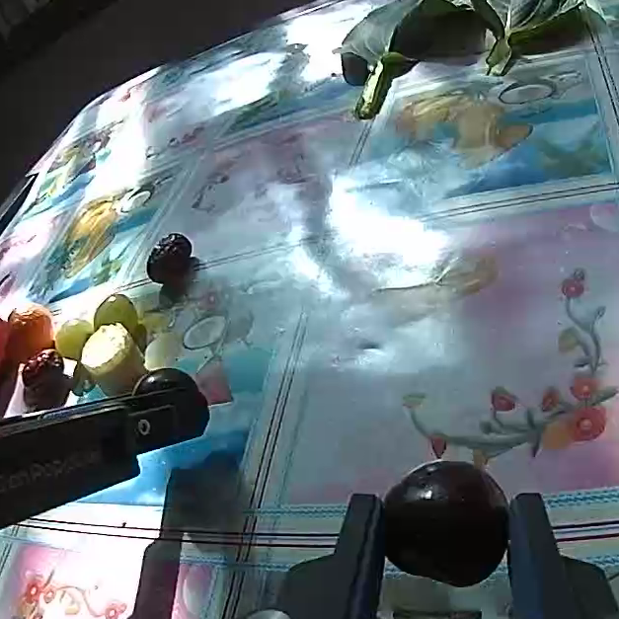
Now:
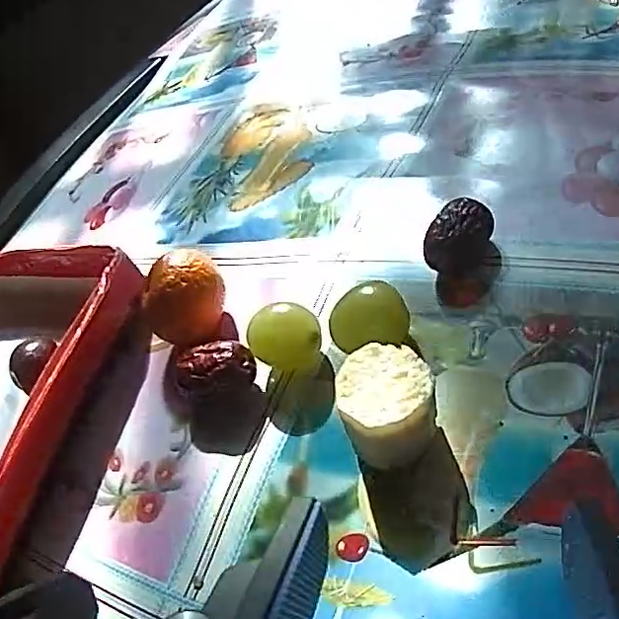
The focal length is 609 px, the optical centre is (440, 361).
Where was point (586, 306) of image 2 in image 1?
[234, 281]
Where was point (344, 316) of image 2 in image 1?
[99, 317]
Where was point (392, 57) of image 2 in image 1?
[177, 145]
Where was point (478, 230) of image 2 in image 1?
[176, 251]
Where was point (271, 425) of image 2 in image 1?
[72, 394]
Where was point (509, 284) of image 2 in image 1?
[199, 280]
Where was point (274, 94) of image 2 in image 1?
[102, 190]
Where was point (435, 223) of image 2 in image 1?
[152, 253]
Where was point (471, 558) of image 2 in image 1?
hidden
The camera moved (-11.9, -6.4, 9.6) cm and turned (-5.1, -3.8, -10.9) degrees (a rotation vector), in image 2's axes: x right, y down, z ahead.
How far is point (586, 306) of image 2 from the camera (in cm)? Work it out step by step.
In image 1: (234, 281)
Lens distortion: too large to triangulate
Estimated depth ~ 19.3 cm
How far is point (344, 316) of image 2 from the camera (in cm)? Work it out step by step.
In image 1: (99, 317)
Lens distortion: too large to triangulate
Estimated depth ~ 19.0 cm
